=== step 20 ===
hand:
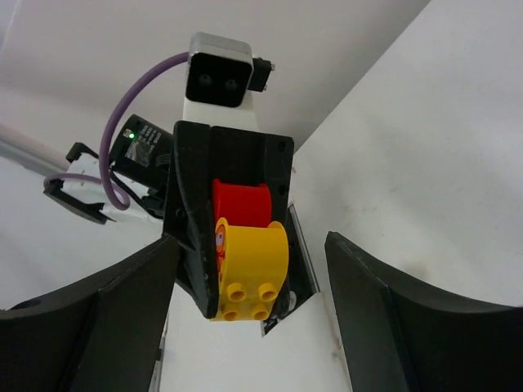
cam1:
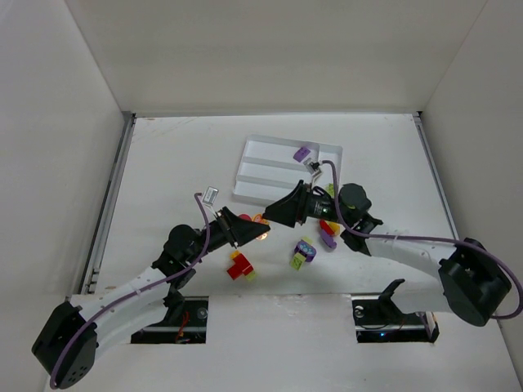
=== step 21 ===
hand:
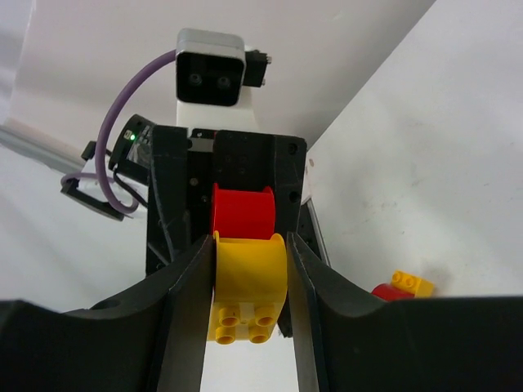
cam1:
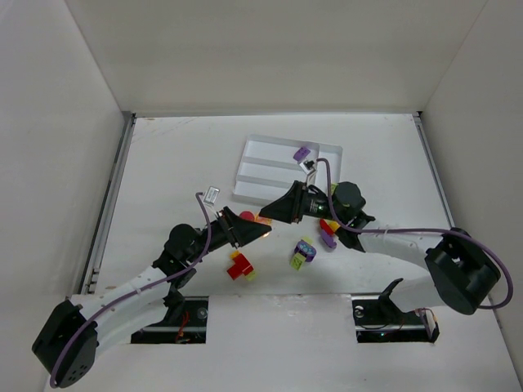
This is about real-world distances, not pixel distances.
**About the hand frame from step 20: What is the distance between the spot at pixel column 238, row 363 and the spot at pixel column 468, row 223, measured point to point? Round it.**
40 cm

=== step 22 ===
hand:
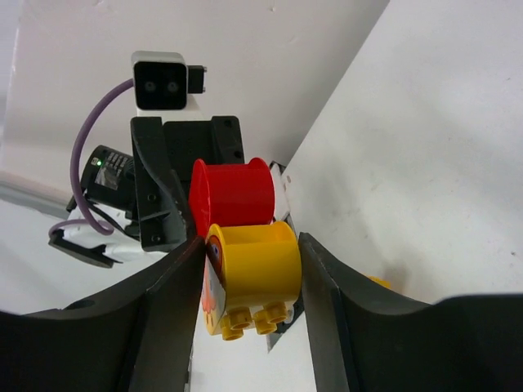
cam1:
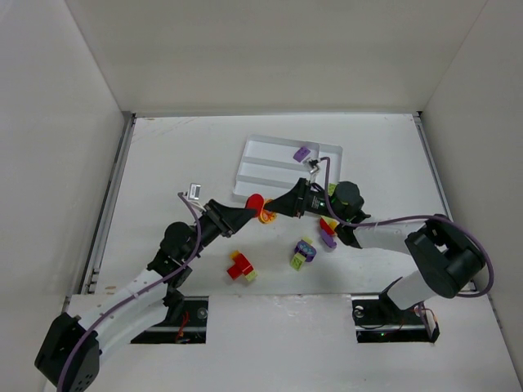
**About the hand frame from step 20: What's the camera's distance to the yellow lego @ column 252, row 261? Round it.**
15 cm

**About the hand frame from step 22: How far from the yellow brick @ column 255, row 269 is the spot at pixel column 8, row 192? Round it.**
79 cm

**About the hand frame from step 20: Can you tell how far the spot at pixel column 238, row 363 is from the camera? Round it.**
52 cm

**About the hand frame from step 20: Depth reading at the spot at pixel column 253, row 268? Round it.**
16 cm

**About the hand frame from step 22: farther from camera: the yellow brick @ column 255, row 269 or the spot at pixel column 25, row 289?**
The spot at pixel column 25, row 289

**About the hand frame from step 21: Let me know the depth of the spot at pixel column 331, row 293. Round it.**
8 cm

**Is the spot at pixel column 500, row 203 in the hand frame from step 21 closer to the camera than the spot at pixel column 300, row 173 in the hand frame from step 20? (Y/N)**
Y

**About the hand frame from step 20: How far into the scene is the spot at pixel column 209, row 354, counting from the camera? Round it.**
60 cm

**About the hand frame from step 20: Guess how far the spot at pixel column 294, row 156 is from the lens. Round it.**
69 cm

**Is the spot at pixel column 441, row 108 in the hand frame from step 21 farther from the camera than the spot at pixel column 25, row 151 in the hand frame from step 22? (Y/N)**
N

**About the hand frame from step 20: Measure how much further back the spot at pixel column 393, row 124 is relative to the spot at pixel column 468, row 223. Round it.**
16 cm

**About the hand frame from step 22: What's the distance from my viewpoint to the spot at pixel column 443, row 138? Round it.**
33 cm

